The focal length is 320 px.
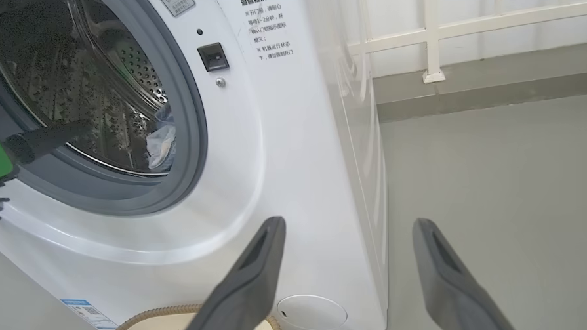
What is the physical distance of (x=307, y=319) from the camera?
470 millimetres

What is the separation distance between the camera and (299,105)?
28.1 centimetres

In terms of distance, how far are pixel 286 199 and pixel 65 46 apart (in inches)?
20.50

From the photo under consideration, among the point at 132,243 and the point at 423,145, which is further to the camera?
the point at 423,145

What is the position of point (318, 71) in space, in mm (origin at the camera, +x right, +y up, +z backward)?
(21, 75, -260)

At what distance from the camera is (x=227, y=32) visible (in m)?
0.28

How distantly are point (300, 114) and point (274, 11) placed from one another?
8.4 centimetres

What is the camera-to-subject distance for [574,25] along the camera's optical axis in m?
0.90

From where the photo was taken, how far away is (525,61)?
3.124 ft

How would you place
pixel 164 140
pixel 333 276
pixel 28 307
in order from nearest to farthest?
pixel 333 276
pixel 164 140
pixel 28 307

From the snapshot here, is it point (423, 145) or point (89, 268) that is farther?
point (423, 145)

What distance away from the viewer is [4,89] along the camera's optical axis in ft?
1.45

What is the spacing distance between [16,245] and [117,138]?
21.5cm

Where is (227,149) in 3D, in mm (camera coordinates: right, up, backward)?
(-67, 15, -348)

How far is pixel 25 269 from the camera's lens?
1.846ft

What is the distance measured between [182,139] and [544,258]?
0.58m

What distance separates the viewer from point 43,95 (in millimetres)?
515

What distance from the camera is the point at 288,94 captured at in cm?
27.6

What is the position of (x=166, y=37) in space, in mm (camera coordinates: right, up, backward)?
(-107, 109, -292)

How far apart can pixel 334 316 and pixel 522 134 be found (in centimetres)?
70.8

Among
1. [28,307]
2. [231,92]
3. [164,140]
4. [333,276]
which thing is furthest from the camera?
[28,307]

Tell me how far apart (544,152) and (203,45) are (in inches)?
31.18

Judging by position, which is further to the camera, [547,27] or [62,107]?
[547,27]
